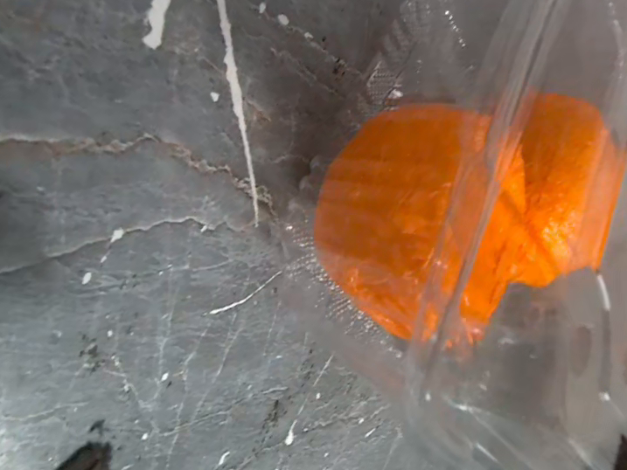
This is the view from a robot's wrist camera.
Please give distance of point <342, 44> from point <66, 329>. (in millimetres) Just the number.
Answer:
93
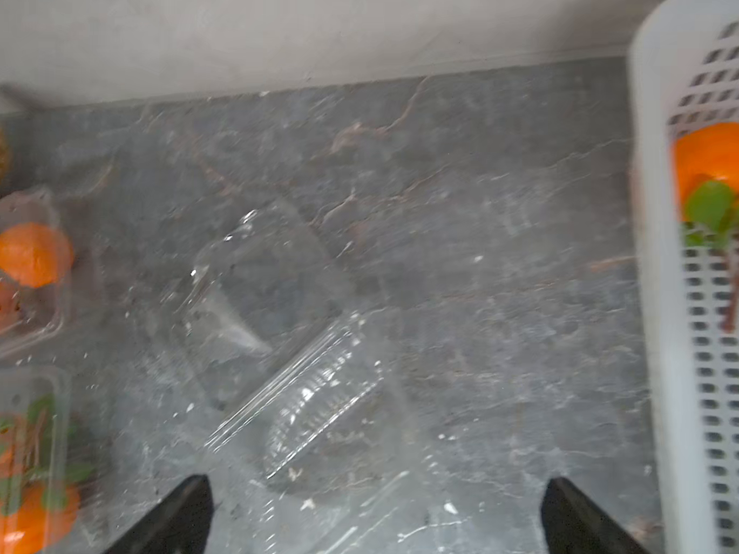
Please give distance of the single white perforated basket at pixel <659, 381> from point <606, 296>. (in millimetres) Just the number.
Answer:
110
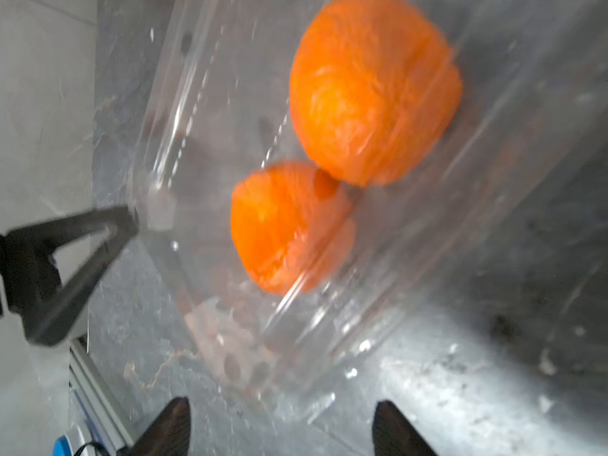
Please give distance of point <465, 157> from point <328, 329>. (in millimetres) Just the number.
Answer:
97
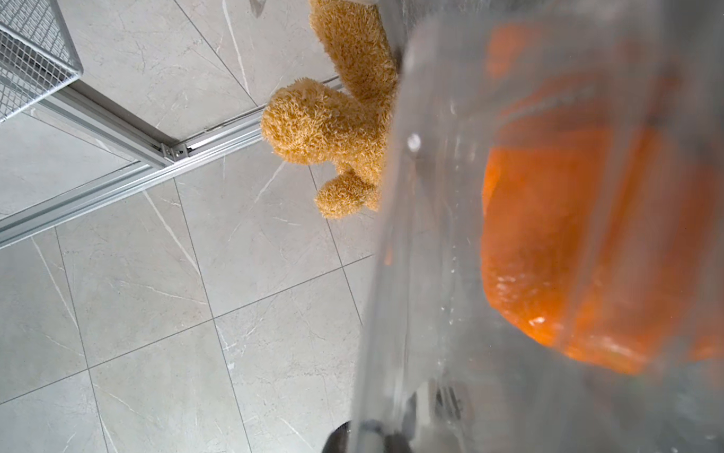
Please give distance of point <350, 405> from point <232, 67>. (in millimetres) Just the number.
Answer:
526
